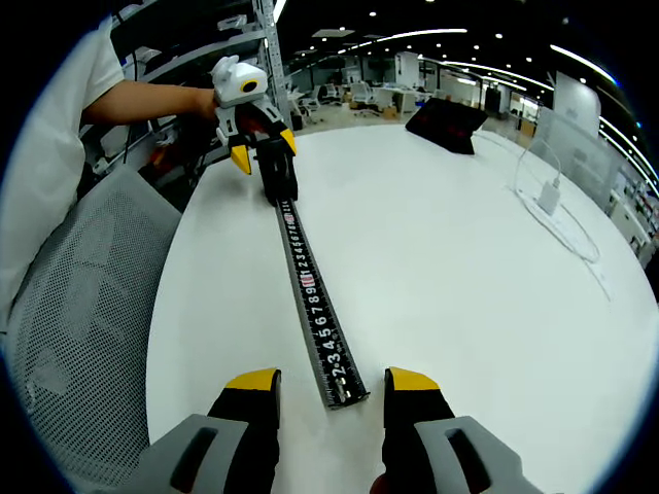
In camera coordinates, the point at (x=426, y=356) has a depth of 0.133 m.
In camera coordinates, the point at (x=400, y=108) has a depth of 3.147 m.
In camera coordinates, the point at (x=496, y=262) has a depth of 0.177 m.
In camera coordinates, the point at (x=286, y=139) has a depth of 0.288 m.
